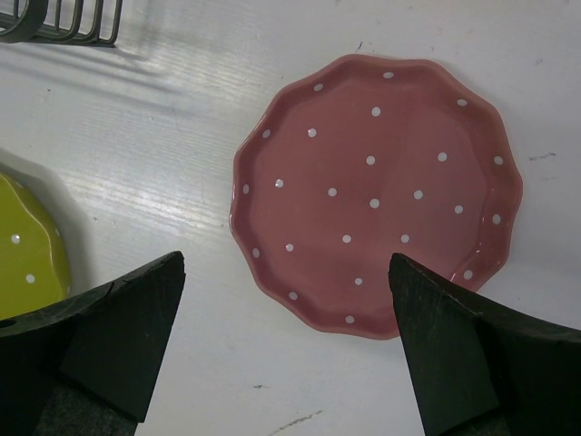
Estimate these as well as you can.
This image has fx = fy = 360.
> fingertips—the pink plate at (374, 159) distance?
That's about 13.2 cm.
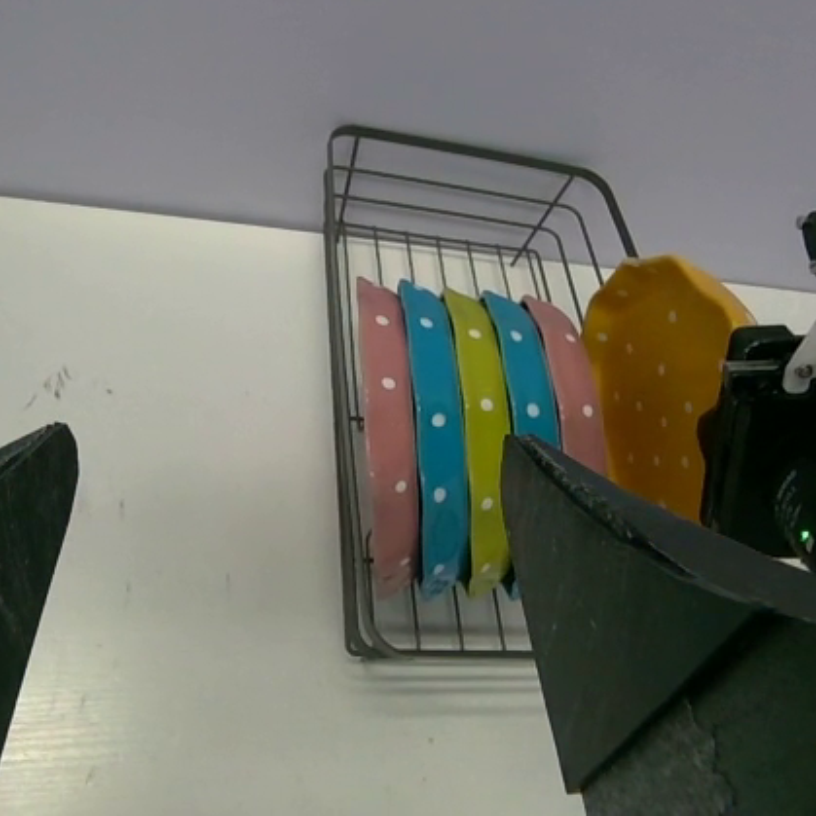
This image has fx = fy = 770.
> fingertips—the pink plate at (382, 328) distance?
That's about 26.6 cm.
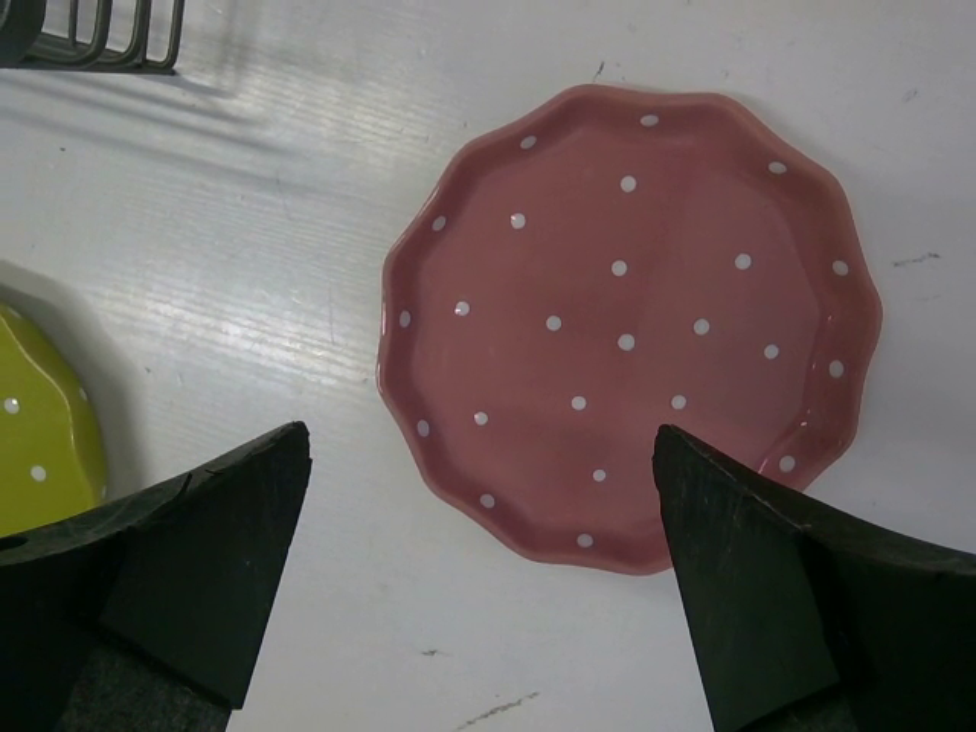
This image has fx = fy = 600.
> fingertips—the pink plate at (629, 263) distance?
That's about 12.6 cm.
